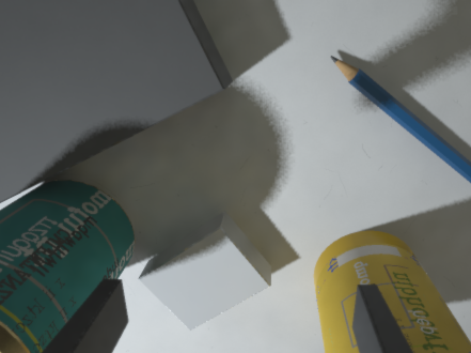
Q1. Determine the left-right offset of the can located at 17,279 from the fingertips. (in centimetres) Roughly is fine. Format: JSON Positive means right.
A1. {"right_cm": -9}

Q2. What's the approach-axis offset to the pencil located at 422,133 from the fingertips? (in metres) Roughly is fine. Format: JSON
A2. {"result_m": 0.09}

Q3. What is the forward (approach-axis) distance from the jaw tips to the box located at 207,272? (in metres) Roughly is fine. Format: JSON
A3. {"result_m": 0.08}

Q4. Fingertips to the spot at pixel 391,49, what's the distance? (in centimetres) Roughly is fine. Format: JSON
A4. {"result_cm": 15}

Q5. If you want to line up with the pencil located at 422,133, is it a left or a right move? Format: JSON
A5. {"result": "right"}

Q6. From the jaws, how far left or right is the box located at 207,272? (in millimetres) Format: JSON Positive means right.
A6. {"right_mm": -28}

